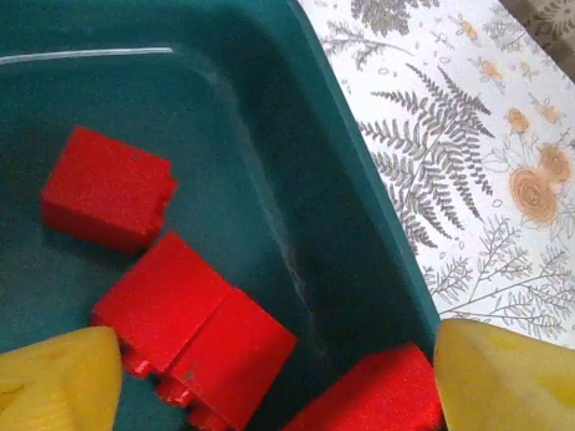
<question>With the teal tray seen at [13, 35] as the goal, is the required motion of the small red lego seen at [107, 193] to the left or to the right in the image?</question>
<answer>left</answer>
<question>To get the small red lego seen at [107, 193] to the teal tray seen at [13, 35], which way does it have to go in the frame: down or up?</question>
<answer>up</answer>
